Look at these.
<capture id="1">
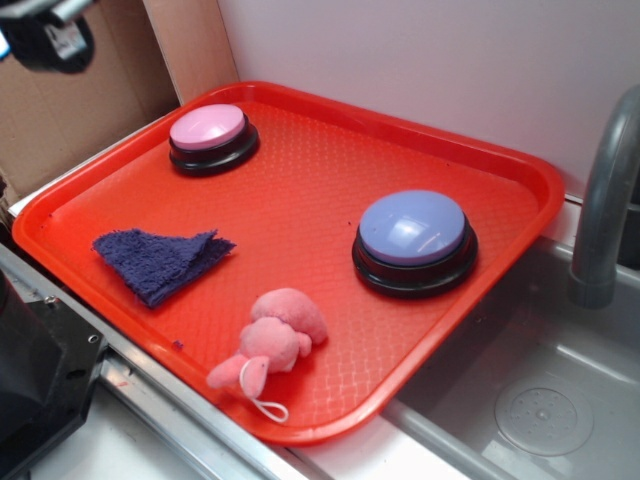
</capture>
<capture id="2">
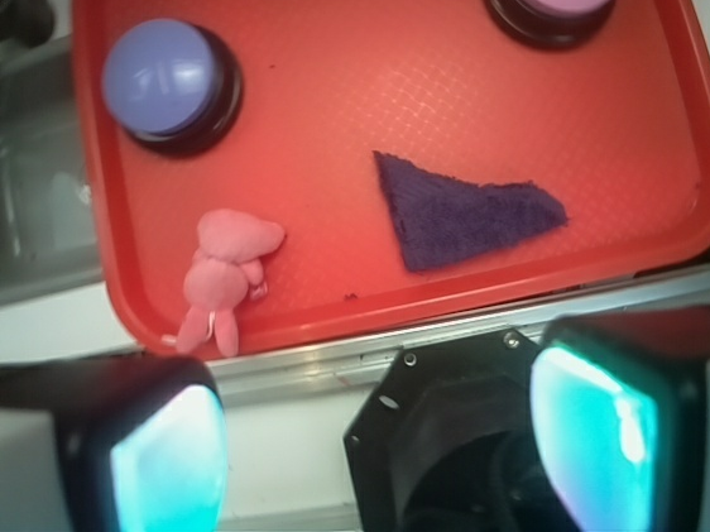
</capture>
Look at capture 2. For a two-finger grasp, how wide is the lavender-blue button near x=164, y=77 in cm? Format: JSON {"estimate_cm": 8.3}
